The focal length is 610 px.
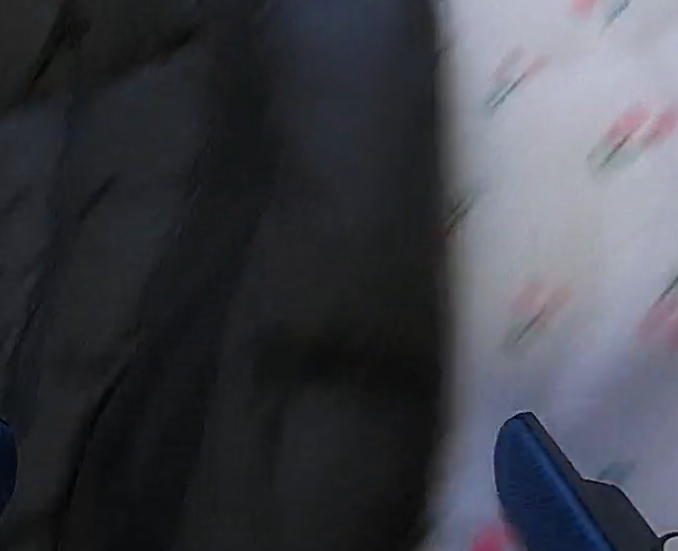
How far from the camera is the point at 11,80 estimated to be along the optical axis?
0.217m

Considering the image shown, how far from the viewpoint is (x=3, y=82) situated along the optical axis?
0.715 ft

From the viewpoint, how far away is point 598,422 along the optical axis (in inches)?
4.50

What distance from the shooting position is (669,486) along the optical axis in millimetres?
101

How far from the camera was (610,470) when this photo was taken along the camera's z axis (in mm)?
110

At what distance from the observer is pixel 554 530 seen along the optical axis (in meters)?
0.093
